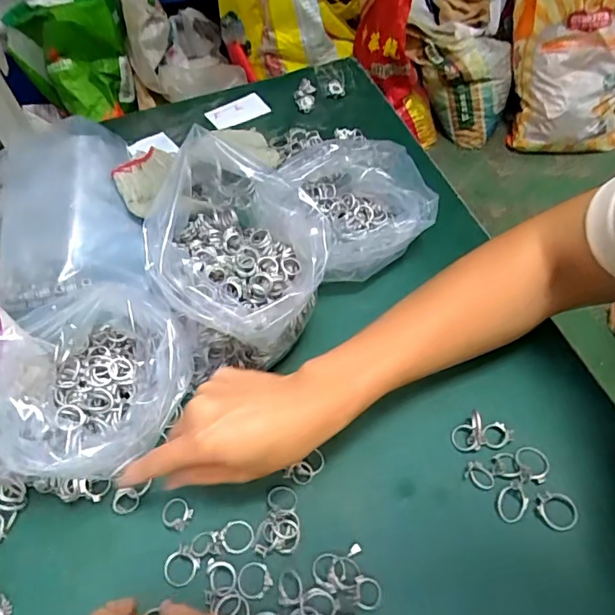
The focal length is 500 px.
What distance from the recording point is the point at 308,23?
4.625 feet

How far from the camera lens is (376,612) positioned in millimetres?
309

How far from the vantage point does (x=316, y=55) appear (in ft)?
4.915

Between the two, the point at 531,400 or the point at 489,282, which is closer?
the point at 489,282

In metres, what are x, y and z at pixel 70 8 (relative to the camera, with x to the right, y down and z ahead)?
(-0.589, -0.742, 1.252)

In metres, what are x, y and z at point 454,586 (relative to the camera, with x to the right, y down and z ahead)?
(0.094, 0.179, 0.324)

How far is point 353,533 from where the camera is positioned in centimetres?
33.7

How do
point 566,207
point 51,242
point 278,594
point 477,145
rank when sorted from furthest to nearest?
1. point 477,145
2. point 51,242
3. point 566,207
4. point 278,594

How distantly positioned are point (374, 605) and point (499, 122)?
69.85 inches

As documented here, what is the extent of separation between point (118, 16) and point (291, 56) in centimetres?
48.4

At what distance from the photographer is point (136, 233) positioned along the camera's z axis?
1.732 ft

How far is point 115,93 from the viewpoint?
56.53 inches

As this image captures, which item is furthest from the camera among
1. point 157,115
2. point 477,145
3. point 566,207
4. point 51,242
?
point 477,145

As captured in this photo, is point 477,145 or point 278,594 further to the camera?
point 477,145

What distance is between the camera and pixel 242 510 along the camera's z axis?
1.162ft

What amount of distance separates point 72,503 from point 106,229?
0.899 feet

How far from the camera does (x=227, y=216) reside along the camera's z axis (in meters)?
0.436

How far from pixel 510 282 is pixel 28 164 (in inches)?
19.77

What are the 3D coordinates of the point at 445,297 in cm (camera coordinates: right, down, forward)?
(9.7, -0.7, 35.6)

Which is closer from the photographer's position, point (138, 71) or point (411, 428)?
point (411, 428)

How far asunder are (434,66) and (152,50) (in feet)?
2.863

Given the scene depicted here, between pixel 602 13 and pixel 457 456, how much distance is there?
1.632 m

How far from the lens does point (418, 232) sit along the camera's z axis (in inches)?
17.87
